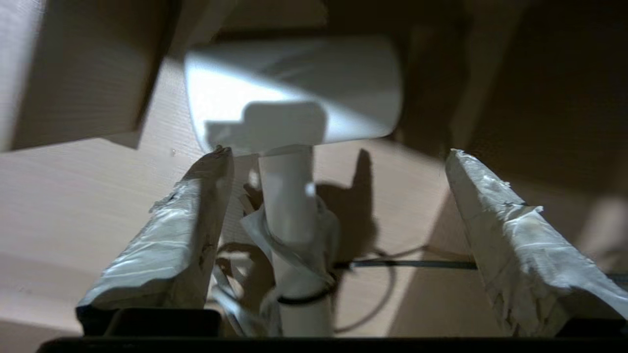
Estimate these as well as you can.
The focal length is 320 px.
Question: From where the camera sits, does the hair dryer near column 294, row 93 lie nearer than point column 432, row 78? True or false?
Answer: true

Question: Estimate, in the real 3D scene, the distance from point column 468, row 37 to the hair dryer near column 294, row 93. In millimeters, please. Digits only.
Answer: 169

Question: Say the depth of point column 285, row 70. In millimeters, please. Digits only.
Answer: 177

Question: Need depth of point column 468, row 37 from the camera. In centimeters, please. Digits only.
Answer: 25.5

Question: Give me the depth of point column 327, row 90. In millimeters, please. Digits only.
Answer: 180

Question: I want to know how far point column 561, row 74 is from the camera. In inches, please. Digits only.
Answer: 7.8

